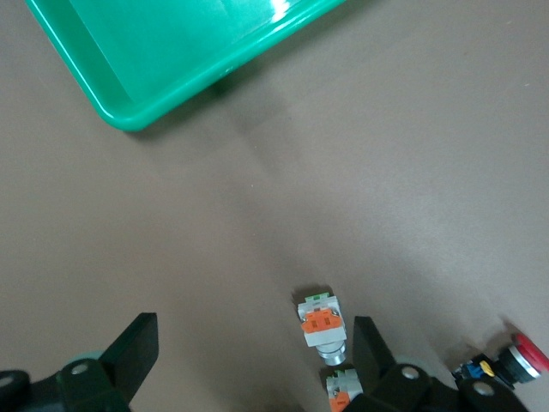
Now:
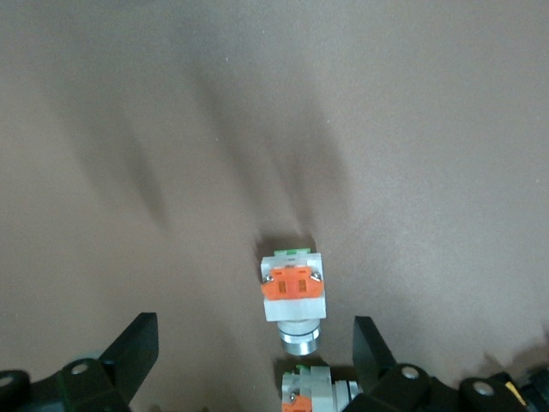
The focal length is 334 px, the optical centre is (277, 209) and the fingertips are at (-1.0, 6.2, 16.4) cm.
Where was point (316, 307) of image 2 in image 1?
[339, 333]
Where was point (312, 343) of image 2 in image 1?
[342, 356]
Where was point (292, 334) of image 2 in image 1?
[327, 352]
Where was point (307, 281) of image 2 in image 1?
[330, 317]
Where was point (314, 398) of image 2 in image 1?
[349, 392]
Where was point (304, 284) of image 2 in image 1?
[328, 320]
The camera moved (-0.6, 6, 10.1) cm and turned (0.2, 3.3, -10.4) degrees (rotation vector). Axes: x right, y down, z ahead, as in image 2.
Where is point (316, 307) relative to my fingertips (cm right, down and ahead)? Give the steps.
Match in image 1: (339, 333)
Lens distortion: small
Without the rotation = (339, 333) rotated by (-0.2, -3.3, 10.4) degrees = (296, 341)
Parallax in y = 341 - 307 = 34 px
Pixels from centre = 341 - 209 = 132 px
Depth = (focal length * move down - pixels from centre * move ahead) / parallax = (334 * 6 - 132 * 10.1) / 34 = (2004 - 1333.2) / 34 = 670.8 / 34 = 19.7 cm
Right of the camera = (x - centre x) * depth / focal length = (316 - 277) * 19.7 / 334 = 2.3 cm
Down from the camera = (y - centre y) * depth / focal length = (307 - 209) * 19.7 / 334 = 5.8 cm
Offset = (right, down, depth) - fingertips = (2.3, 5.8, 19.7) - (-1.0, 6.2, 16.4) = (3.3, -0.4, 3.3) cm
If I closed now, would that point be between the fingertips? no
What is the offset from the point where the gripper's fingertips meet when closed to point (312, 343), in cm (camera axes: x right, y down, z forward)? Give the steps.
Match in image 1: (342, 356)
Lens distortion: small
Without the rotation = (342, 356) rotated by (-0.2, -3.3, 10.4) degrees = (295, 364)
Parallax in y = 364 - 343 = 21 px
Pixels from centre = 364 - 209 = 155 px
Depth = (focal length * move down - pixels from centre * move ahead) / parallax = (334 * 6 - 155 * 10.1) / 21 = (2004 - 1565.5) / 21 = 438.5 / 21 = 20.9 cm
Right of the camera = (x - centre x) * depth / focal length = (312 - 277) * 20.9 / 334 = 2.2 cm
Down from the camera = (y - centre y) * depth / focal length = (343 - 209) * 20.9 / 334 = 8.4 cm
Offset = (right, down, depth) - fingertips = (2.2, 8.4, 20.9) - (-1.0, 6.2, 16.4) = (3.2, 2.2, 4.5) cm
If I closed now, would that point be between the fingertips? no
